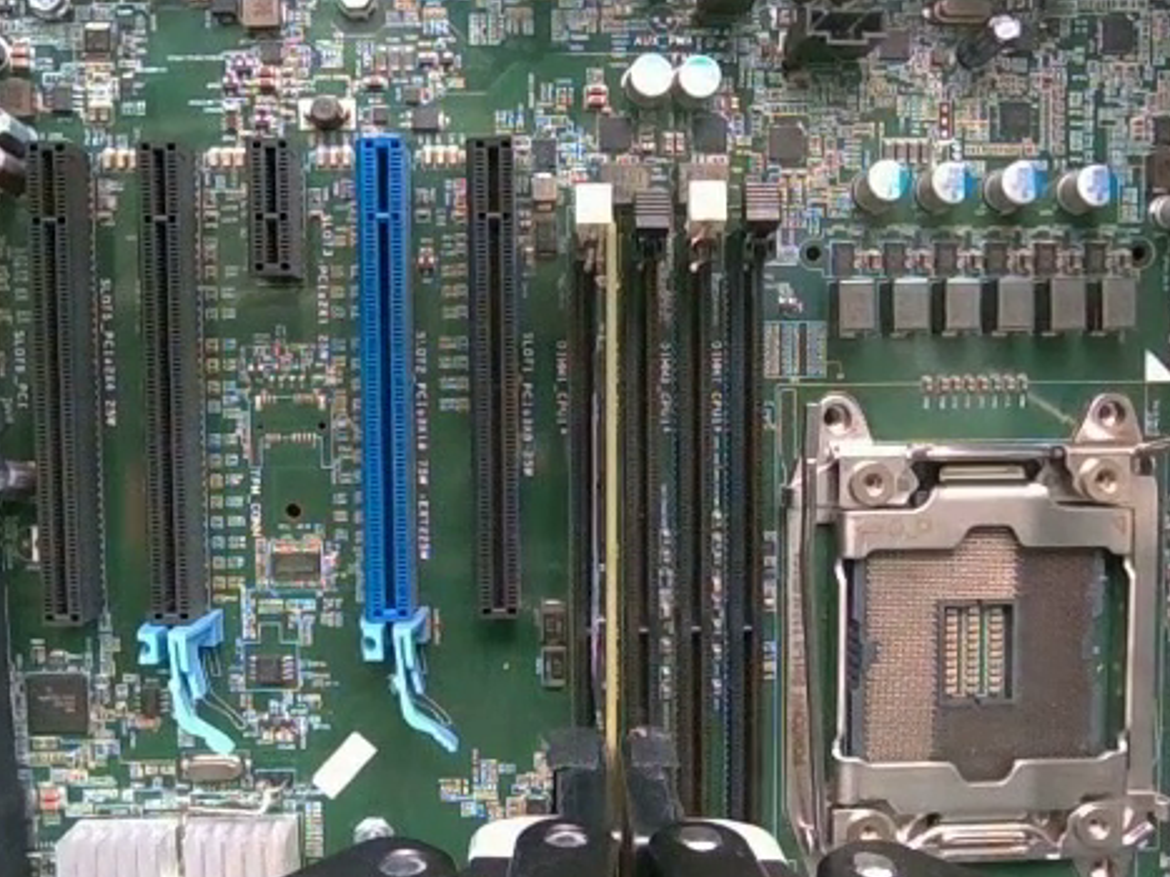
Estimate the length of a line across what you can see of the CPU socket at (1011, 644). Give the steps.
Actual span ≈ 7.6 cm
Opposite edges: (789, 646), (1155, 643)
Span in pixels = √((1155 - 789)² + (646 - 643)²) = 366 px
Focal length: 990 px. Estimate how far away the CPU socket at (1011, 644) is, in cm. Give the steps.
Distance from the camera = focal length · actual span / span in pixels = 990 · 7.6 / 366 = 20.6 cm
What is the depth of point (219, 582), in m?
0.195
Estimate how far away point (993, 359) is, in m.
0.198
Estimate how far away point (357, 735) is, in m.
0.198
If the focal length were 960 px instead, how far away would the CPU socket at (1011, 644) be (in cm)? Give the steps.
Distance from the camera = focal length · actual span / span in pixels = 960 · 7.6 / 366 = 19.9 cm
